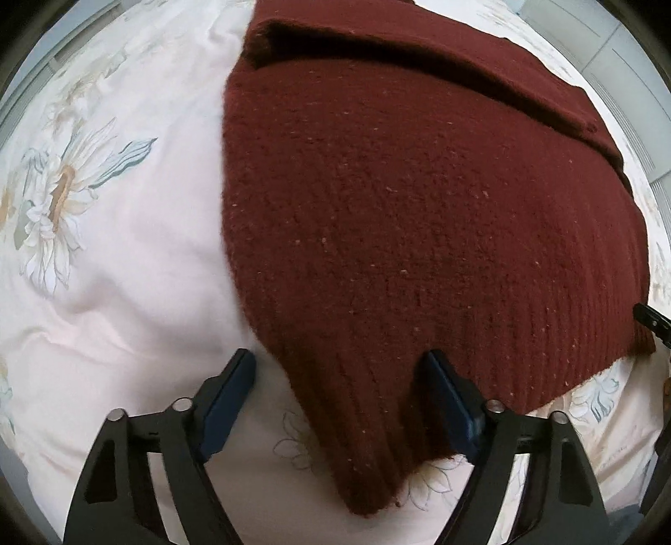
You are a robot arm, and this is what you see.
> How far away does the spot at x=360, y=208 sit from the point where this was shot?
11.3 centimetres.
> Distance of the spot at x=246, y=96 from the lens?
11.8 centimetres.
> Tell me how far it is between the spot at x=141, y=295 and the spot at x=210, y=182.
6.5 centimetres.
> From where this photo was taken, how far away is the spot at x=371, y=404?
9.8 centimetres.
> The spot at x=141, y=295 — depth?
9.4 centimetres.
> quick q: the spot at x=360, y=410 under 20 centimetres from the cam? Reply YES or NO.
YES.
